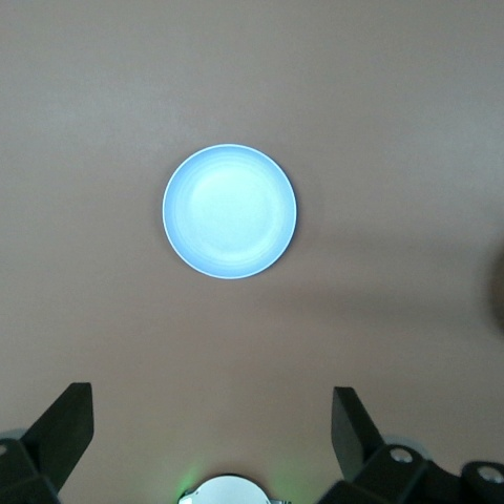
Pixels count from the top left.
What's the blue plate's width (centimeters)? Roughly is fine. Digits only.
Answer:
20
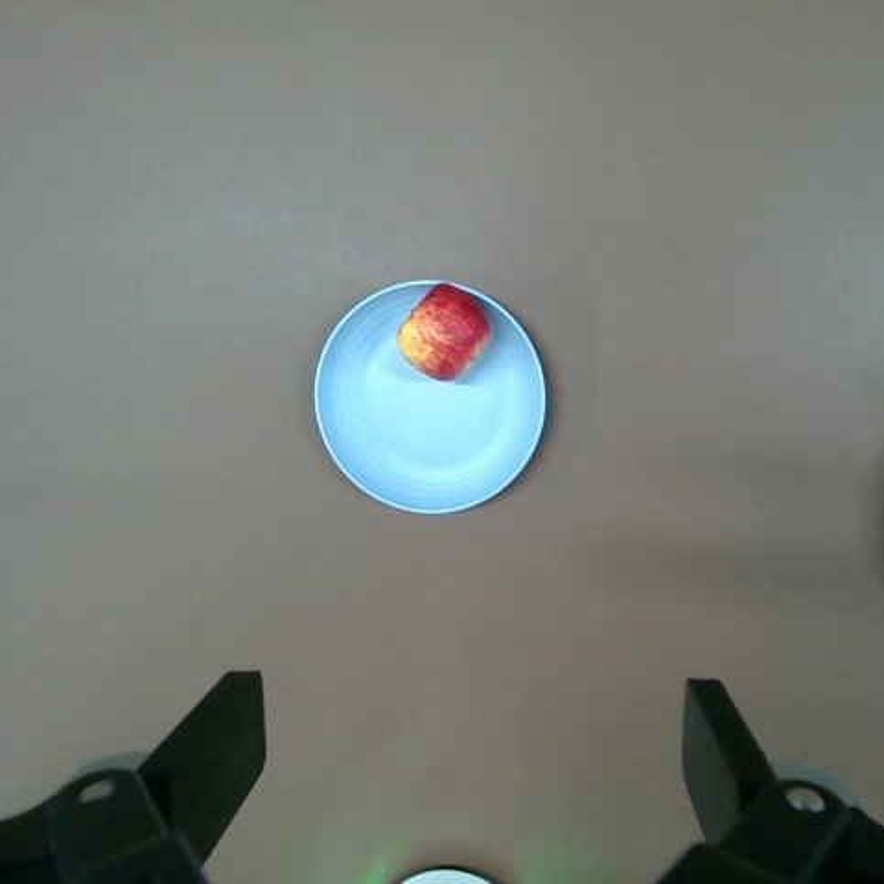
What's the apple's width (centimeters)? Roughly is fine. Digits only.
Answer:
6
